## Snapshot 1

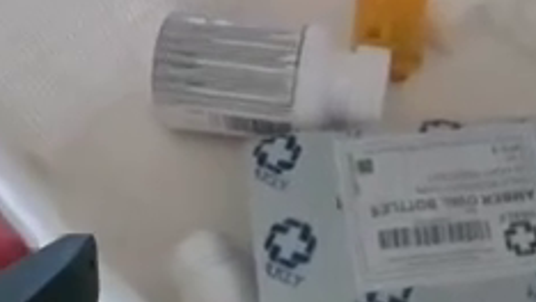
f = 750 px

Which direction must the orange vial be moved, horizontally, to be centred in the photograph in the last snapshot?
left
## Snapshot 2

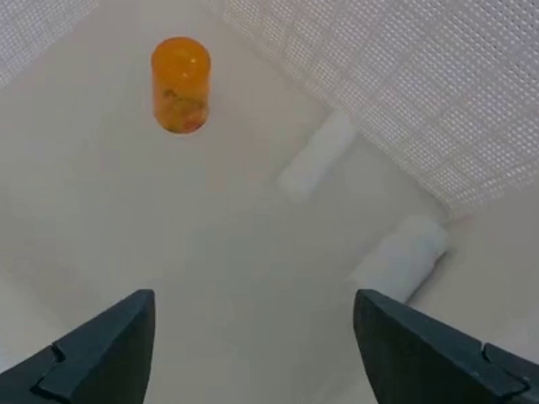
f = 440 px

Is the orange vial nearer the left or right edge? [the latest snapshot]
left
